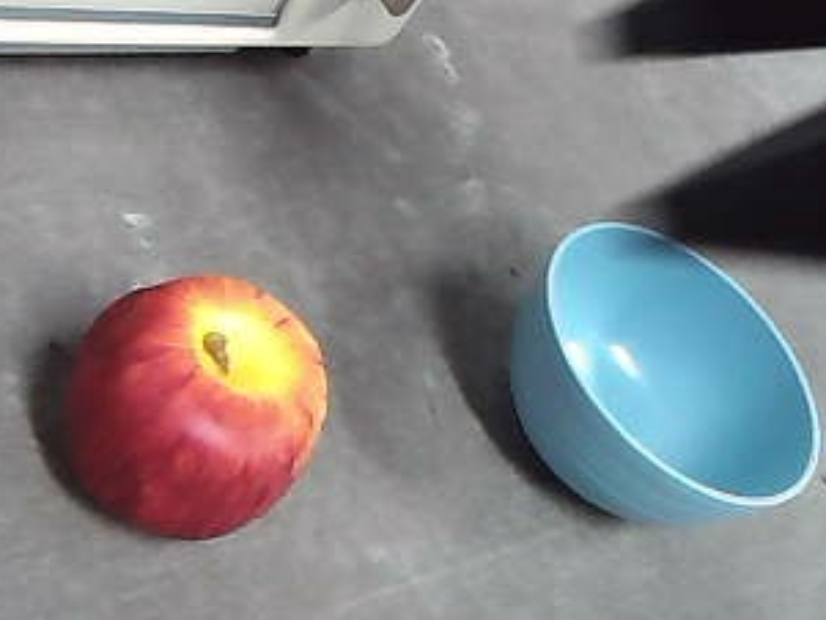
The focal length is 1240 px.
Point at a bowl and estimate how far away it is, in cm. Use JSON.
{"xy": [665, 368], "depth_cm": 50.6}
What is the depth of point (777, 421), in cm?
46.9
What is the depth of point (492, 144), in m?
0.574
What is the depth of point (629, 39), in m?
0.317
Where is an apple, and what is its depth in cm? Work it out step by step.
Position in the image: (193, 410)
Endpoints: (61, 407), (327, 407)
Size in pixels = 327 − 61 = 266 px
Actual size ≈ 7.6 cm
Depth = focal length × actual size ÷ size in pixels = 1240 × 7.6 ÷ 266 = 35.4 cm
